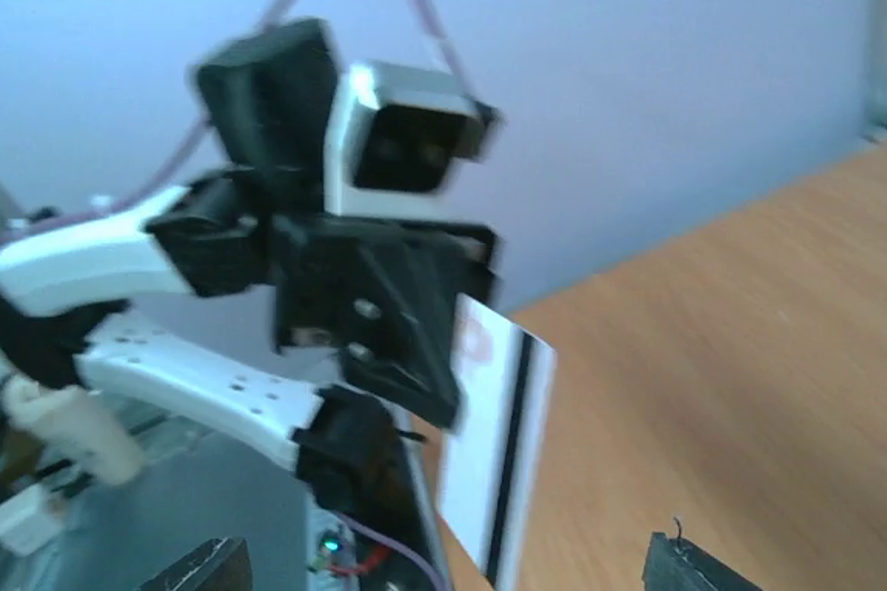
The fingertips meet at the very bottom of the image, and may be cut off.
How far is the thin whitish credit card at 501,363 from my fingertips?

Roughly 8.7 cm.

